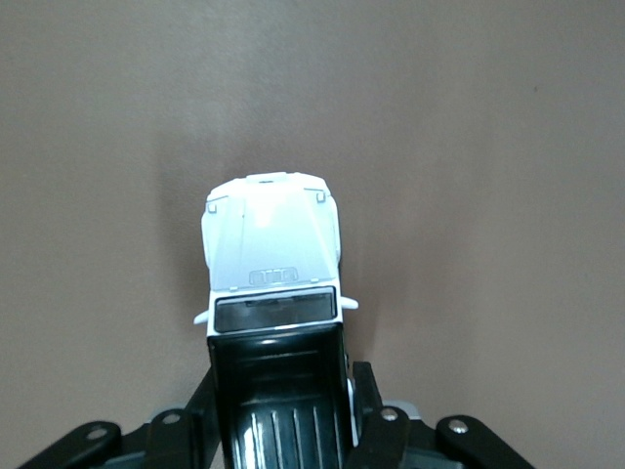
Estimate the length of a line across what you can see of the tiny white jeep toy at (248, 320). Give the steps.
True span ≈ 5.5 cm
Opposite edges: (195, 320), (342, 320)
Span in pixels = 342 − 195 = 147 px
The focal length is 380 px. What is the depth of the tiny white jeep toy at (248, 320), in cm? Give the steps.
Depth = focal length × true span / span in pixels = 380 × 5.5 / 147 = 14.2 cm
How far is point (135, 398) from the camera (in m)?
0.167
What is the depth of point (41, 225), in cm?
15.8
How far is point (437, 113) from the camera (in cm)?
16.6
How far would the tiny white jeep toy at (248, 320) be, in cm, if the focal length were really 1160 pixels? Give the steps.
Depth = focal length × true span / span in pixels = 1160 × 5.5 / 147 = 43.4 cm
